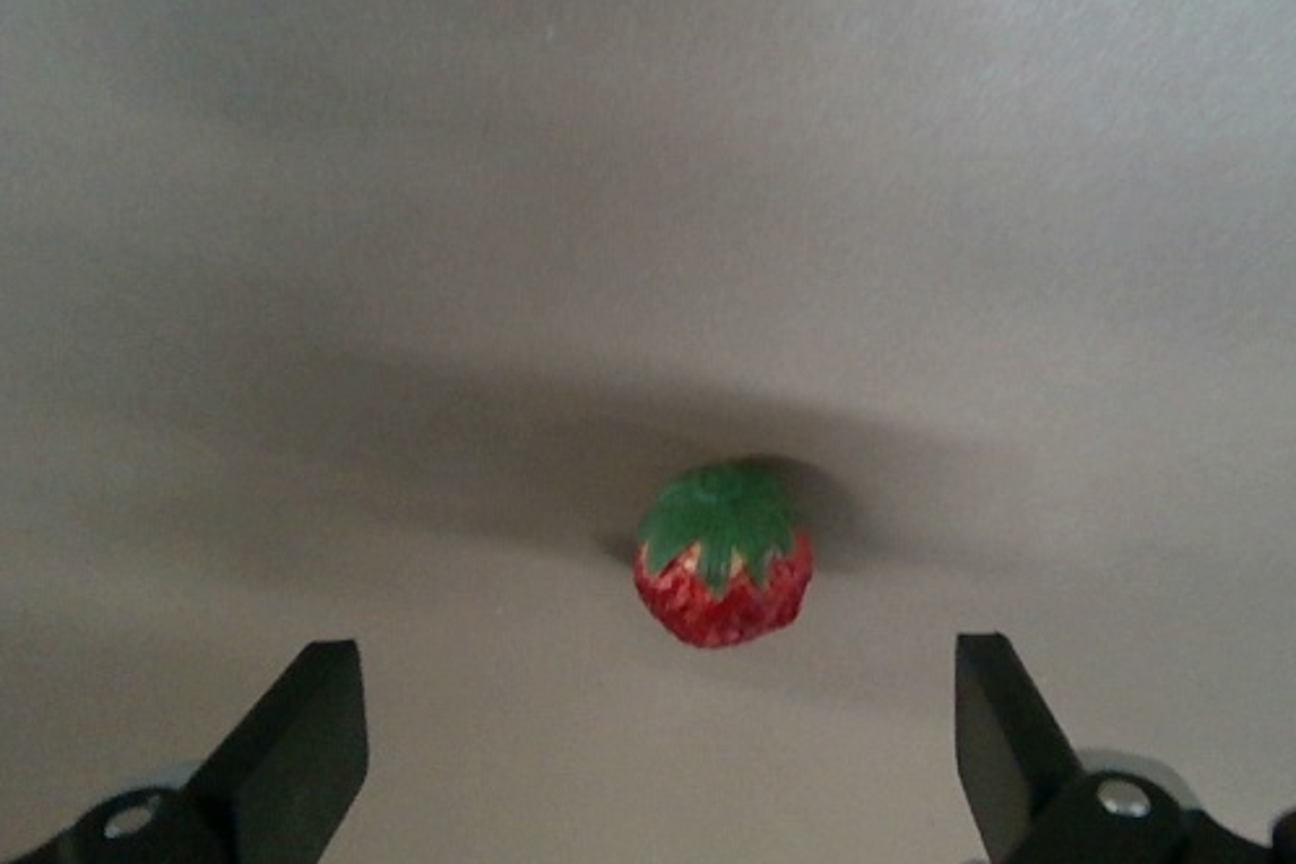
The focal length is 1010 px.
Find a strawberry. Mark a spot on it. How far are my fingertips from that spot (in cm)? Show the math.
Where the fingertips would meet: pixel (661, 657), depth ≈ 16.4 cm
Strawberry: pixel (724, 560), depth ≈ 17.2 cm
Forward = object depth - fingertip depth = 17.2 - 16.4 = 0.8 cm
Right of the fingertips ≈ 1.0 cm
Down from the fingertips ≈ -1.3 cm
Total distance = sqrt(forward^2 + right^2 + down^2) = sqrt(0.8^2 + 1.0^2 + (-1.3)^2) = 1.8 cm
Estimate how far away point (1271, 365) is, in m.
0.182
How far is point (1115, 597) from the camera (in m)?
0.199
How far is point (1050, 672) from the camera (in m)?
0.205
